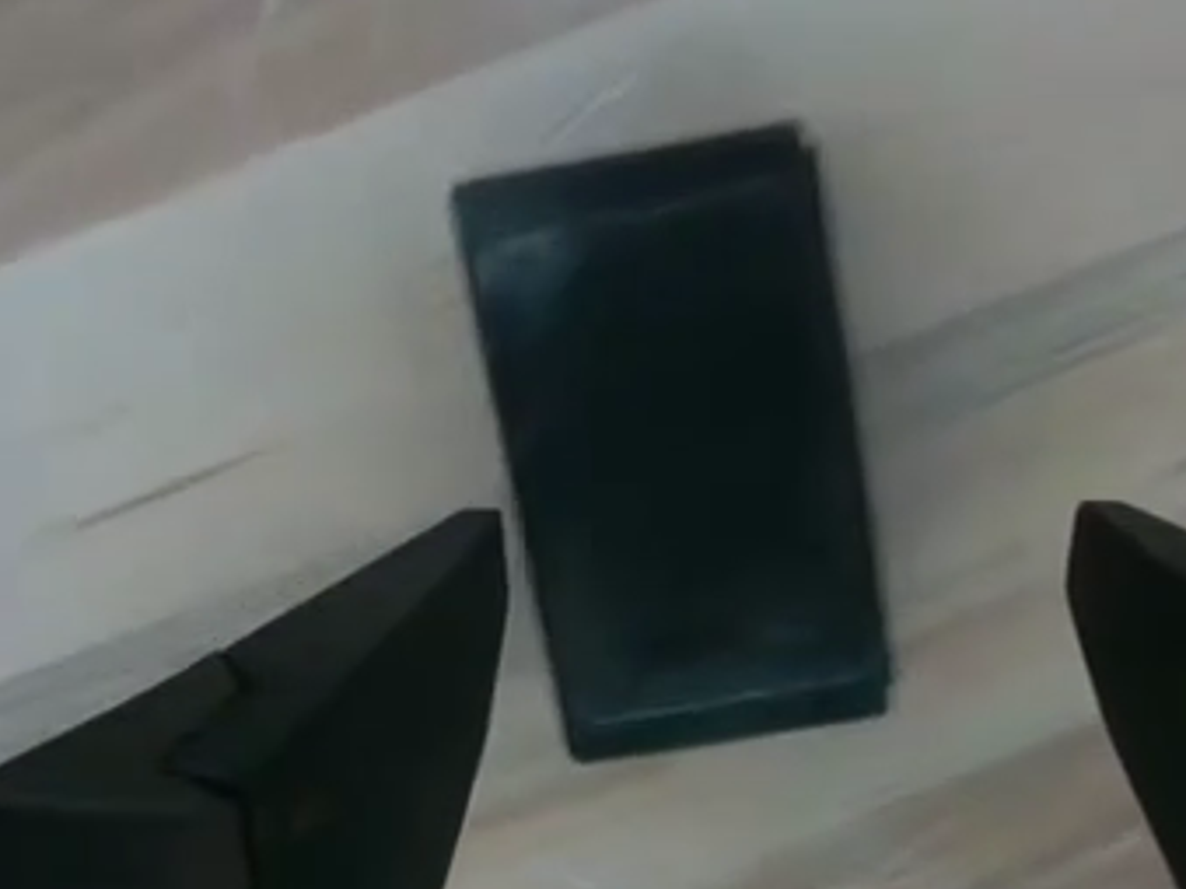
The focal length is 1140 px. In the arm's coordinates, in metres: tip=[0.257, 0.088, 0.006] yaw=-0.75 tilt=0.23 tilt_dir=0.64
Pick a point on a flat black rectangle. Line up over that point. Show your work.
Flat black rectangle: pixel (676, 488)
Spot straight below the gripper: (797, 539)
Offset right in the image ~ -0.012 m
Offset up in the image ~ 0.005 m
Image right, in the arm's axes = (cos(yaw), sin(yaw)) = (cos(-0.75), sin(-0.75)) = (0.732, -0.682)
Image up, in the arm's axes = (-sin(yaw), cos(yaw)) = (0.682, 0.732)
Move = offset right * image right + offset up * image up = -0.012 * (0.732, -0.682) + 0.005 * (0.682, 0.732) = (-0.005, 0.012) m
New position = tip + move = (0.257, 0.088) + (-0.005, 0.012) = (0.252, 0.100) m
Length of the move = sqrt((-0.005)**2 + 0.012**2) = 0.013 m
Lined up before moving (within 0.02 m)? 0.013 < 0.02, so yes
